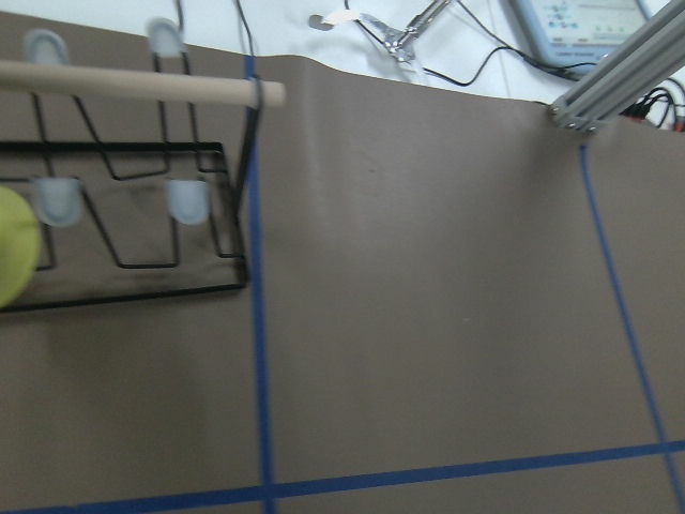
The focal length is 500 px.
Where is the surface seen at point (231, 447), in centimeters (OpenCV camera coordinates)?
(-8.5, 14.5, 38.3)

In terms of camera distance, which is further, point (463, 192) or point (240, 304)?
point (463, 192)

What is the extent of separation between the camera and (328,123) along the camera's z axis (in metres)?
0.505

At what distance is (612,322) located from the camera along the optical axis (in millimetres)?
538

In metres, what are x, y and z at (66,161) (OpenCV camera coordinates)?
(-0.228, -0.081, 0.410)

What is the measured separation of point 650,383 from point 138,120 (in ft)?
1.890

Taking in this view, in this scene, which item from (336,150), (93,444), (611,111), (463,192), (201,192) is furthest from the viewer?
(611,111)

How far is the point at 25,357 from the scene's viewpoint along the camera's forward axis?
359 mm

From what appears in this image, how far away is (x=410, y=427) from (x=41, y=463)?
0.282 m

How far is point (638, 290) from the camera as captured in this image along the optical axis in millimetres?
565

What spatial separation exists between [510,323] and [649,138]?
36.8cm

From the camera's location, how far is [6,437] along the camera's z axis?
34.0 cm

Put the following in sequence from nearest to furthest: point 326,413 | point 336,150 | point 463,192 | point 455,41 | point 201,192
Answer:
point 201,192 < point 326,413 < point 336,150 < point 463,192 < point 455,41

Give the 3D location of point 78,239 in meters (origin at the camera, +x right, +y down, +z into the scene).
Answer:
(-0.209, -0.016, 0.393)

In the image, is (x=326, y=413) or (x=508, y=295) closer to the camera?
(x=326, y=413)

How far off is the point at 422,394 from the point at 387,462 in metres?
0.066

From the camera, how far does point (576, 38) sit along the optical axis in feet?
2.811

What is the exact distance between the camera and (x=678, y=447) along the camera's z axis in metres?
0.512

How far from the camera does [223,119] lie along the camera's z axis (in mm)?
468

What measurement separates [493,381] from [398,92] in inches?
12.59

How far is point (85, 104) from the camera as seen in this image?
431mm

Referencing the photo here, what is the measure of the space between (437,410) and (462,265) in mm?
147

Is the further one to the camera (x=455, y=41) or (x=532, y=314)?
(x=455, y=41)
